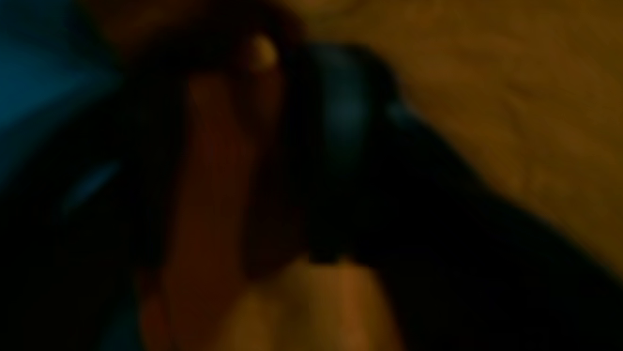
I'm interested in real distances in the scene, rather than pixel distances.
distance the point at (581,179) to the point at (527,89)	2.3 cm.
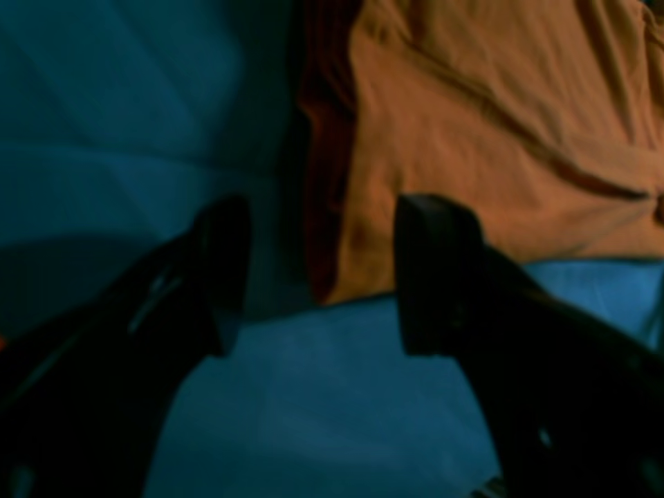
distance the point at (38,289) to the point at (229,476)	8.8 cm.
